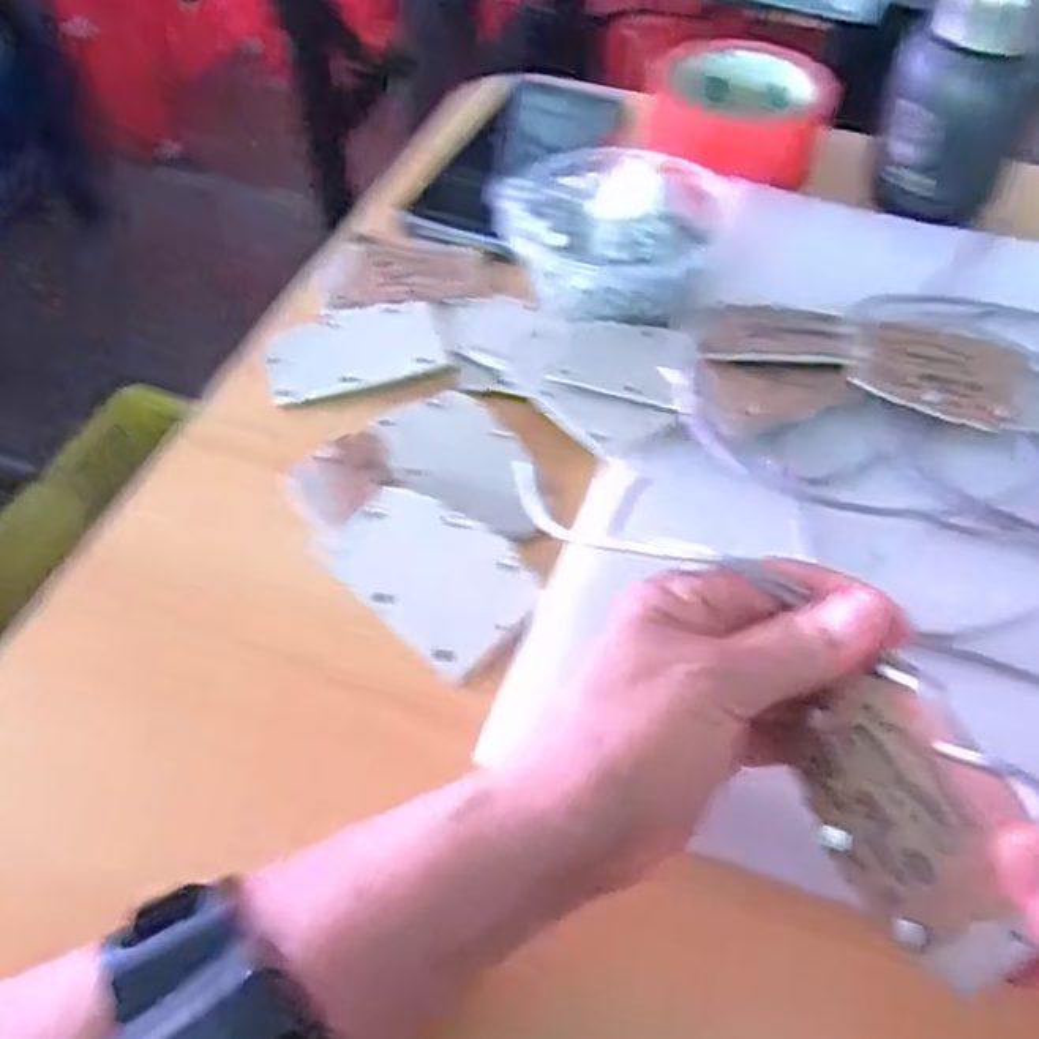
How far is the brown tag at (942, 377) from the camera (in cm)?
44.1
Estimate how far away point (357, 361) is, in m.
0.48
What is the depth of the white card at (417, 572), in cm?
40.1
